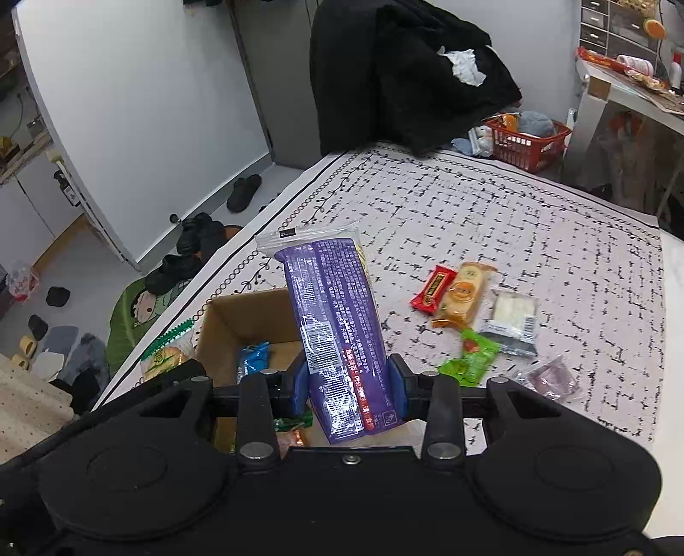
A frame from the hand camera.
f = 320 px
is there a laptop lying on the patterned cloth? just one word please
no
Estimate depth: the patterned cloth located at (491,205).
Around 47.3 cm
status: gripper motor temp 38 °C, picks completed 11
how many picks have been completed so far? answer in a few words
11 picks
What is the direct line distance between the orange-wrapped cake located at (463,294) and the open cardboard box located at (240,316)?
Around 25.6 cm
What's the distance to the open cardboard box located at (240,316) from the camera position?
Around 34.1 cm
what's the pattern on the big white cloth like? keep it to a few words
dark script-like markings on white
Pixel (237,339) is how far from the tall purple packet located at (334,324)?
Around 27.3 cm
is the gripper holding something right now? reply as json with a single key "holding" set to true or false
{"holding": true}
